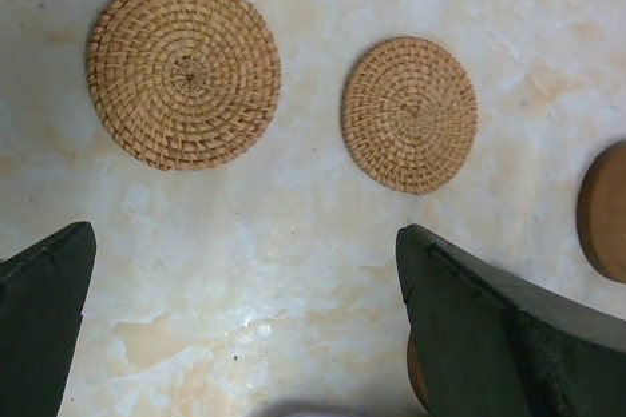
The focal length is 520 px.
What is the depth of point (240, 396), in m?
0.30
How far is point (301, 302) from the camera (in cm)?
31.3
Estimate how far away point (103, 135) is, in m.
0.28
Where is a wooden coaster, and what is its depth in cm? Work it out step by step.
Pixel: (619, 202)
Edges: (619, 143), (619, 281)
Apparent span = 281 − 143 = 138 px
Physical span ≈ 10.1 cm
Distance = focal length × physical span / apparent span = 520 × 10.1 / 138 = 38.1 cm
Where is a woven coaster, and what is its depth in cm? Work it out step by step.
Pixel: (183, 62)
Edges: (87, 72), (280, 72)
Apparent span = 280 − 87 = 193 px
Physical span ≈ 10.6 cm
Distance = focal length × physical span / apparent span = 520 × 10.6 / 193 = 28.6 cm
